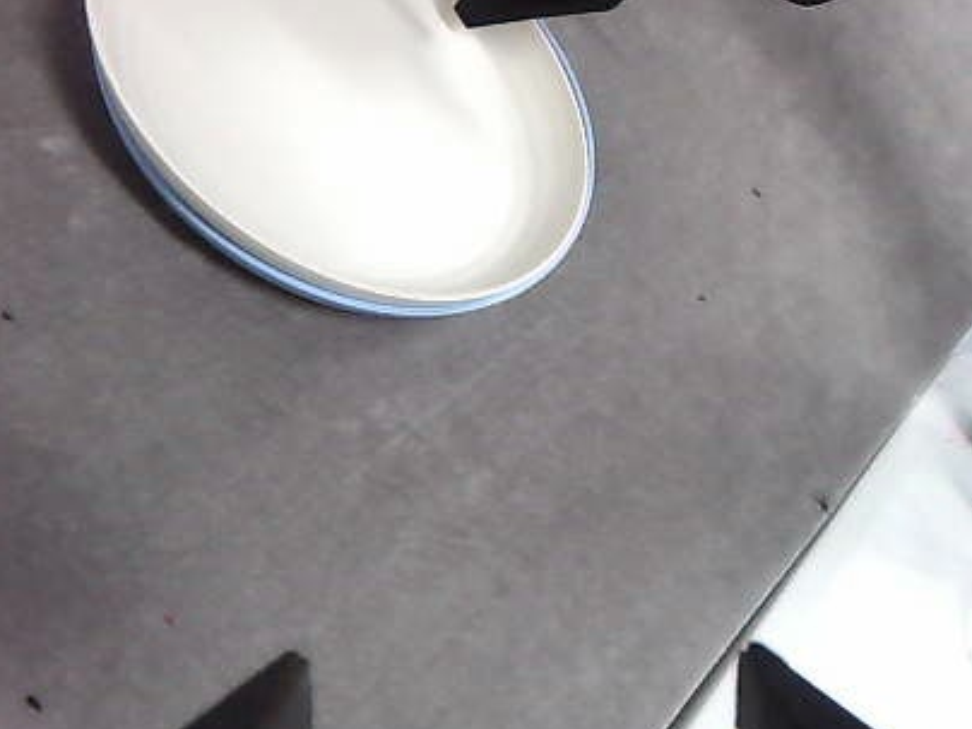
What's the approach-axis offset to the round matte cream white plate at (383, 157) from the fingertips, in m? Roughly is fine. 0.34 meters.
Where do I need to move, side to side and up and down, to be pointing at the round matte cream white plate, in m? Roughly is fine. Left by 0.06 meters, up by 0.02 meters.
